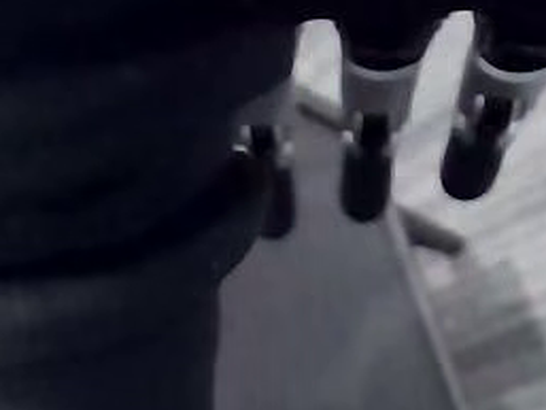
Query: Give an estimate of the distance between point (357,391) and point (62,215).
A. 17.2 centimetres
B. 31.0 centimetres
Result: B
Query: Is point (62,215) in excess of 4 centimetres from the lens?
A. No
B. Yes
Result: B
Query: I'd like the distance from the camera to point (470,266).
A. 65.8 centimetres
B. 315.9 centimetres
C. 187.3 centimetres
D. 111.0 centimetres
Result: A
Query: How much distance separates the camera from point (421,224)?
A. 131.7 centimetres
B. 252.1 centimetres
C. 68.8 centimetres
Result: C
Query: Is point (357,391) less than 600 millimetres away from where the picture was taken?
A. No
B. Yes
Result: B
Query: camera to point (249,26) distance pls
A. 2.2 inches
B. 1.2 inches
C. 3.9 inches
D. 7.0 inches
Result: A
